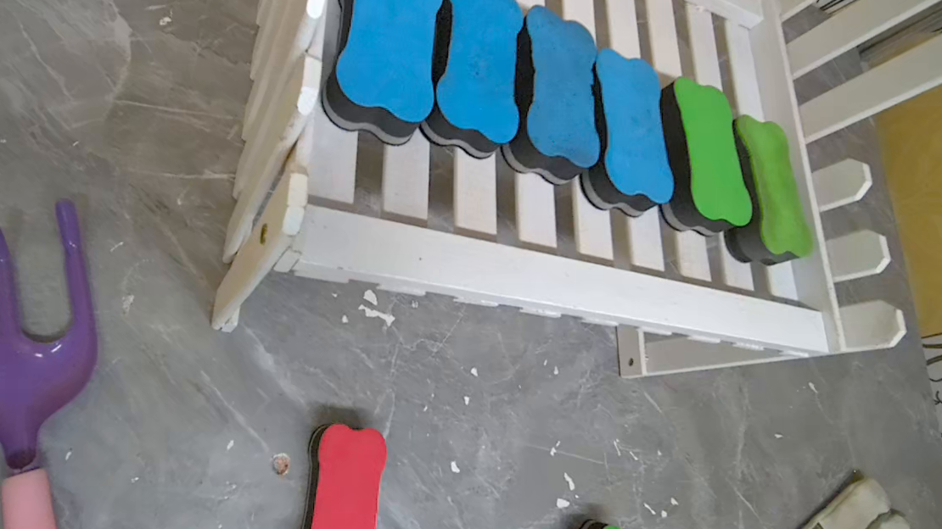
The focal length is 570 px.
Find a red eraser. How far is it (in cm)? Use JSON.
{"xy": [344, 505], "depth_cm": 28.9}
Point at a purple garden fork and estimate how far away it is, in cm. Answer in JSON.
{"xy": [3, 332], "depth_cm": 26.6}
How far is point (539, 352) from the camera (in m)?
0.39
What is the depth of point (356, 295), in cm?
34.7
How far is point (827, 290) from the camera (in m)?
0.29
